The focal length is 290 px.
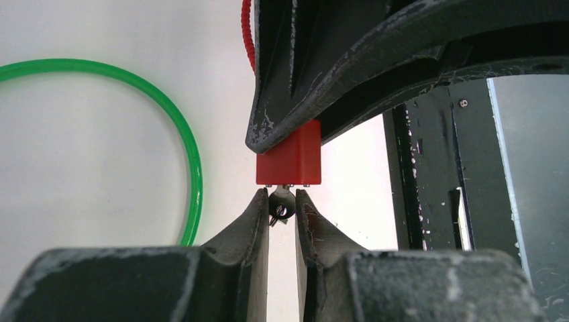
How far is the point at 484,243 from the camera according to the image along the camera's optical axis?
331mm

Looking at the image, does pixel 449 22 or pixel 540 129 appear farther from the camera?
pixel 540 129

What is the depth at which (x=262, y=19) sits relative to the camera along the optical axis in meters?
0.119

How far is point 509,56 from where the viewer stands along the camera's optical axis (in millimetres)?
88

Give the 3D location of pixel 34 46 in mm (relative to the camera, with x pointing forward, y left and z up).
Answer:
(299, 263, 121)

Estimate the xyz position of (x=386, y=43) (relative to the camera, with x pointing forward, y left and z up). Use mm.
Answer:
(79, -27, 32)

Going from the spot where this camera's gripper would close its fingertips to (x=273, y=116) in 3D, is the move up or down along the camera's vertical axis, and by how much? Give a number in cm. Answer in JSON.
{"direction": "up", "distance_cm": 3.8}

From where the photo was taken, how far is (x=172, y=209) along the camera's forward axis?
294 mm

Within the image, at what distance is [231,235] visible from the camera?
0.288 ft

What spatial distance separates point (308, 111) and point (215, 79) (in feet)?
0.792

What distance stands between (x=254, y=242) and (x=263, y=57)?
3.22 inches

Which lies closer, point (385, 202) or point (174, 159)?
point (174, 159)

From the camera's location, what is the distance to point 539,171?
1.173ft

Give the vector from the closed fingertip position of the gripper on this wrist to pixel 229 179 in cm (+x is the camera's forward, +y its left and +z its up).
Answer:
(15.8, 5.9, -0.1)

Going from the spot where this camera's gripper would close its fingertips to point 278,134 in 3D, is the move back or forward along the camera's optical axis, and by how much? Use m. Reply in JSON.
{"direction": "back", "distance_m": 0.026}

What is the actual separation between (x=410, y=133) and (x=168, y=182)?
28.0 cm

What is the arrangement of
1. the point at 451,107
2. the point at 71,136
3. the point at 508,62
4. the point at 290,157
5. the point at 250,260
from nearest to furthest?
the point at 250,260 → the point at 508,62 → the point at 290,157 → the point at 71,136 → the point at 451,107

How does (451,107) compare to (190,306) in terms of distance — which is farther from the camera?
(451,107)

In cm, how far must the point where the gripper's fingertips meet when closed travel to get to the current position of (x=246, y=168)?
16.8

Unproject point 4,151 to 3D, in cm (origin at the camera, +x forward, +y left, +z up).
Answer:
(28.0, 27.6, 1.0)

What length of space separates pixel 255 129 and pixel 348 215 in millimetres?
215

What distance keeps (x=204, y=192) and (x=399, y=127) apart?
0.239 m

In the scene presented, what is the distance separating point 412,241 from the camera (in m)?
0.327

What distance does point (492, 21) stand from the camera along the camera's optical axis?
67mm

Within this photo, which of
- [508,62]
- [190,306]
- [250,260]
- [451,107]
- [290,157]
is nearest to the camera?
[190,306]

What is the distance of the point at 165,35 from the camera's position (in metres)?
0.322

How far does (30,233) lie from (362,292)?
352 millimetres
